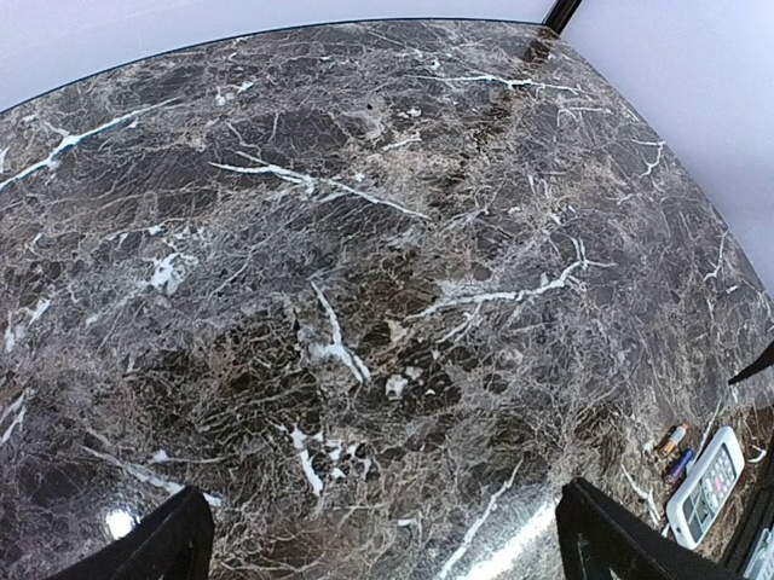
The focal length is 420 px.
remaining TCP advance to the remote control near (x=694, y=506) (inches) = 3.4
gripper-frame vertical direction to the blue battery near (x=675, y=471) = down
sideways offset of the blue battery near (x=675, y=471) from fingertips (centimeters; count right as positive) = +24.7
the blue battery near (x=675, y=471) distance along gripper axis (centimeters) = 11.8
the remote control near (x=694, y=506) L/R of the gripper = right
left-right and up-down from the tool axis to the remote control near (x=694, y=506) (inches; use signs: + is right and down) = [+10.3, +6.9]
